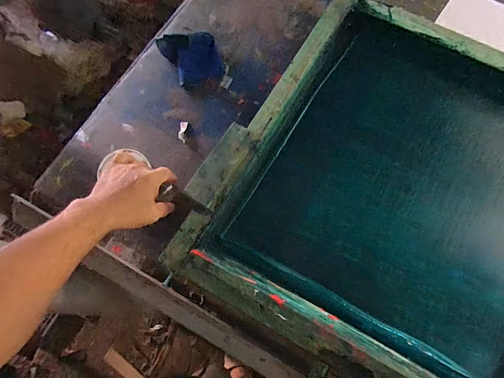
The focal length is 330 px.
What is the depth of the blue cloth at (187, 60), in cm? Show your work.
Opposite edges: (180, 33), (201, 87)
Physical size ≈ 11.8 cm
Size in pixels = sqrt((201 - 180)^2 + (87 - 33)^2) = 58 px
Distance from the camera = focal length * physical size / size in pixels = 330 * 11.8 / 58 = 67.1 cm
